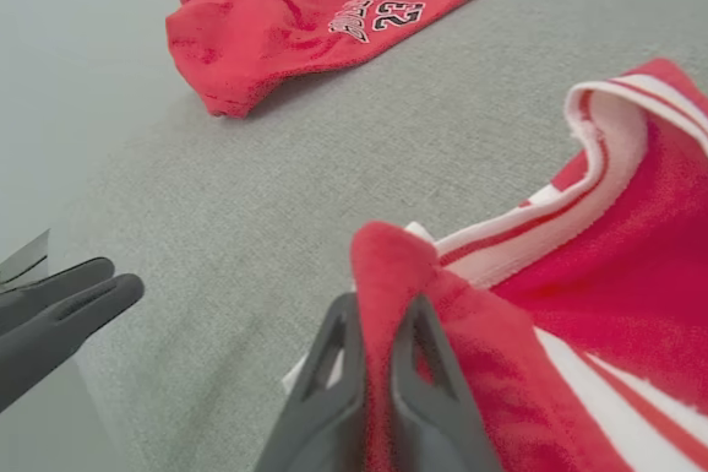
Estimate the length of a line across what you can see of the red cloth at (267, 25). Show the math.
True size ≈ 15.6 cm
Opposite edges: (167, 26), (426, 25)
Size in the image = √((426 - 167)² + (26 - 25)²) = 259 px
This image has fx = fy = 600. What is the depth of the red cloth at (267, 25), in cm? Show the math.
Depth = focal length × true size / size in the image = 600 × 15.6 / 259 = 36.1 cm
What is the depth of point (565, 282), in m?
0.168
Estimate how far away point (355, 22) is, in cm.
37.1
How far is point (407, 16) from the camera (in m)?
0.369
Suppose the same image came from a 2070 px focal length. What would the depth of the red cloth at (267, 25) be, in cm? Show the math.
Depth = focal length × true size / size in the image = 2070 × 15.6 / 259 = 124.7 cm
